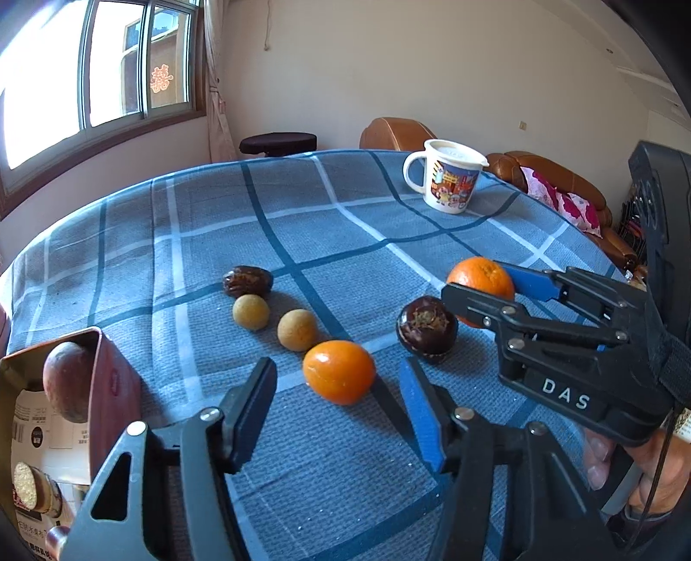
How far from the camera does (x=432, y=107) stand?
70.92 inches

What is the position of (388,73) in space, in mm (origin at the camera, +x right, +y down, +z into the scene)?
(426, -1890, 1622)

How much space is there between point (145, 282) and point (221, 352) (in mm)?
129

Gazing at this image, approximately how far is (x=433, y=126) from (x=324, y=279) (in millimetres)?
2441

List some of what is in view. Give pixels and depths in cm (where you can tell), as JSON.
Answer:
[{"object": "brown date", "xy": [247, 280], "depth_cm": 17.8}, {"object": "small orange", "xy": [339, 371], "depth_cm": 13.1}, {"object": "dark stool", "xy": [279, 143], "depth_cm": 162.9}, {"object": "dark round fruit", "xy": [426, 328], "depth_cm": 16.1}, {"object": "brown sofa", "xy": [562, 177]}, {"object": "purple-brown fruit", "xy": [67, 379]}]

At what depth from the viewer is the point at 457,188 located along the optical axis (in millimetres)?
333

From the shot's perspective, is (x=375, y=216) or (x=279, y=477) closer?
(x=279, y=477)

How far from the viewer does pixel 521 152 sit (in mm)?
1867

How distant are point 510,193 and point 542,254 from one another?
137 millimetres

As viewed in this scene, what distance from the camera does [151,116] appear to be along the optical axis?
1064 mm

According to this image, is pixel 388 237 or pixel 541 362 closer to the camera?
pixel 541 362

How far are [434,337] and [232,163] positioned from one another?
0.328 metres

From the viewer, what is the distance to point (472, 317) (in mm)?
125

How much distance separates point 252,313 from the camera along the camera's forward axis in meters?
0.171

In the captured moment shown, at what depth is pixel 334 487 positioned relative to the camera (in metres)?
0.107

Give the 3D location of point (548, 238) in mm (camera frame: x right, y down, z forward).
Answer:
(303, -82, 285)

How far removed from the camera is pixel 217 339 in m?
0.171

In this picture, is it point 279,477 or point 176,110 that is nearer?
point 279,477
